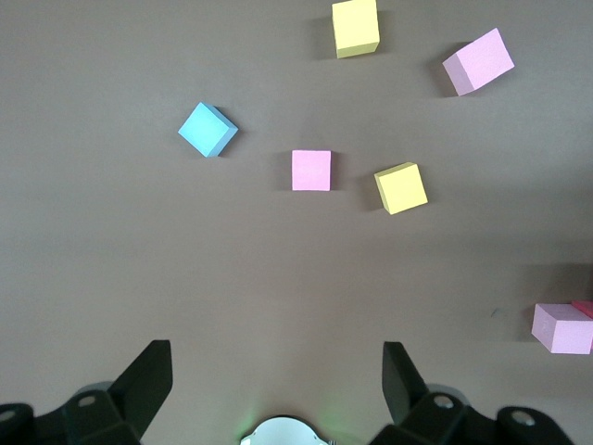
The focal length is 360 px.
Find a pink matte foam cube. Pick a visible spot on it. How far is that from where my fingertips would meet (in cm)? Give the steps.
Where the fingertips would meet: at (276, 362), depth ≈ 16.4 cm
Pink matte foam cube: at (485, 59), depth ≈ 50.1 cm
Ahead = object depth − fingertip depth = 50.1 − 16.4 = 33.7 cm
Right of the fingertips ≈ 27.2 cm
Down from the fingertips ≈ -29.7 cm
Distance = √(ahead² + right² + down²) = √(33.7² + 27.2² + (-29.7)²) = 52.5 cm
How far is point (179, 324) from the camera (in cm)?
71.2
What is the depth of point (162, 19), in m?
0.584
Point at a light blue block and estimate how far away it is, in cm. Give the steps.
Location: (207, 129)
Opposite edges: (190, 116), (225, 144)
Apparent span = √((225 − 190)² + (144 − 116)²) = 45 px
Physical span ≈ 6.8 cm
Distance = focal length × physical span ÷ apparent span = 360 × 6.8 ÷ 45 = 54.4 cm
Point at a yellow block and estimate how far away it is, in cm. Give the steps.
Location: (355, 16)
Opposite edges: (335, 30), (377, 25)
Apparent span = √((377 − 335)² + (30 − 25)²) = 42 px
Physical span ≈ 6.0 cm
Distance = focal length × physical span ÷ apparent span = 360 × 6.0 ÷ 42 = 51.4 cm
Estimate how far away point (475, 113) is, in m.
0.578
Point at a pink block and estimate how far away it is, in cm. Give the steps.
Location: (311, 166)
Opposite edges: (311, 150), (311, 189)
Apparent span = 189 − 150 = 39 px
Physical span ≈ 6.0 cm
Distance = focal length × physical span ÷ apparent span = 360 × 6.0 ÷ 39 = 55.4 cm
